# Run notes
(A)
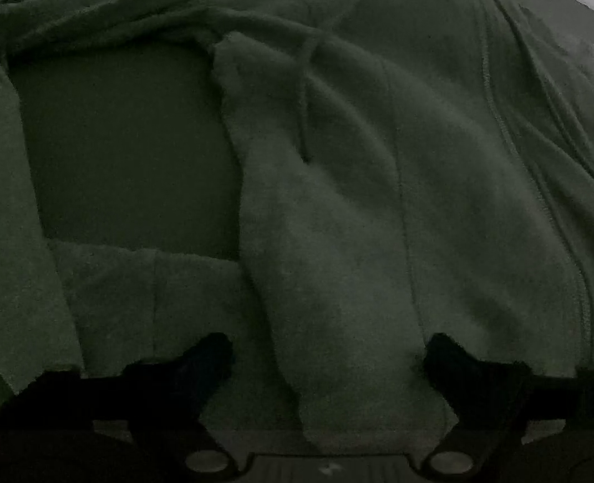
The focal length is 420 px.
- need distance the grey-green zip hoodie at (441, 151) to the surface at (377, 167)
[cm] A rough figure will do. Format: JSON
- {"answer_cm": 4}
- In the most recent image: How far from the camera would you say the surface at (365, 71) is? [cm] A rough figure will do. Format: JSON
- {"answer_cm": 22}
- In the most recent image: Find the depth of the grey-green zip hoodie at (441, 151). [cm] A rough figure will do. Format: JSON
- {"answer_cm": 21}
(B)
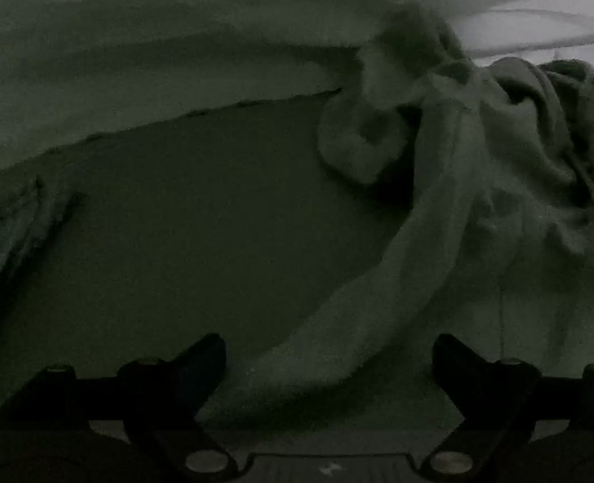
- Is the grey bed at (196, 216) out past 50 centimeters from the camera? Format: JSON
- {"answer": false}
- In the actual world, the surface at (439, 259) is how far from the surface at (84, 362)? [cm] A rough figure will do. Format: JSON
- {"answer_cm": 17}
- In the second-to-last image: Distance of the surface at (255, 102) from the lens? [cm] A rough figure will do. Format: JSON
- {"answer_cm": 21}
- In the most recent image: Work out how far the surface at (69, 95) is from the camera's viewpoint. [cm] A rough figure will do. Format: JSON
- {"answer_cm": 32}
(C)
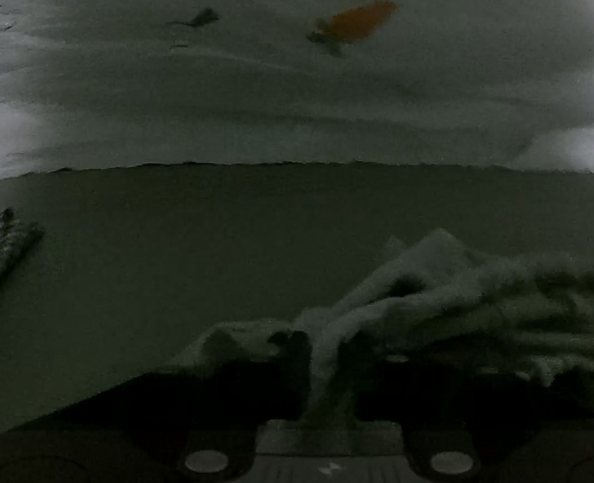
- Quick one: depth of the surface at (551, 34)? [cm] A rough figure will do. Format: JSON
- {"answer_cm": 29}
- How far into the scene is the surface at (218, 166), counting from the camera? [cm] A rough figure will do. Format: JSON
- {"answer_cm": 38}
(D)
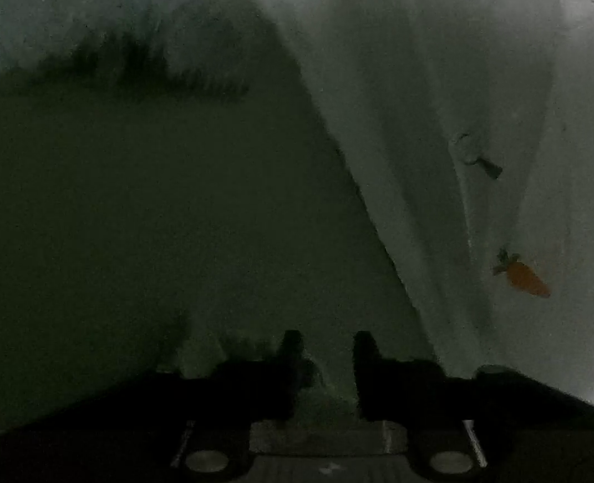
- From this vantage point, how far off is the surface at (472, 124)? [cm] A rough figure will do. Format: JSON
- {"answer_cm": 35}
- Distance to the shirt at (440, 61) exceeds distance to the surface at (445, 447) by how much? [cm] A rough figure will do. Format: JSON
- {"answer_cm": 27}
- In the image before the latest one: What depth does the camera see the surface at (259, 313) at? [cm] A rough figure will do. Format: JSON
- {"answer_cm": 27}
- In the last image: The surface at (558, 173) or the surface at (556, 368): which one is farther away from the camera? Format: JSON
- {"answer": "surface at (556, 368)"}
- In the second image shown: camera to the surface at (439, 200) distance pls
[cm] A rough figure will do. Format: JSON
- {"answer_cm": 16}
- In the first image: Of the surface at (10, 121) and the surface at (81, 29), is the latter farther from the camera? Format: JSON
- {"answer": true}
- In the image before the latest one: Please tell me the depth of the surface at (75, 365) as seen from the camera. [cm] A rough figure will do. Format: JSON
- {"answer_cm": 24}
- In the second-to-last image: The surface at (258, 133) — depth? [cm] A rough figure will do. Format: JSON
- {"answer_cm": 38}
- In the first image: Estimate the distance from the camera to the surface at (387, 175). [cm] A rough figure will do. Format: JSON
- {"answer_cm": 20}
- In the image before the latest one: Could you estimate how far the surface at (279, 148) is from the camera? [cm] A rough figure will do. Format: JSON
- {"answer_cm": 38}
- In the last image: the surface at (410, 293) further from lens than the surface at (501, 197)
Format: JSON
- {"answer": true}
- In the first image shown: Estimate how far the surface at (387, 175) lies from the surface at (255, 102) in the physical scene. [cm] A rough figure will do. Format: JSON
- {"answer_cm": 8}
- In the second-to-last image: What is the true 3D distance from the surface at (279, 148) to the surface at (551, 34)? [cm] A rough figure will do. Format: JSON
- {"answer_cm": 28}
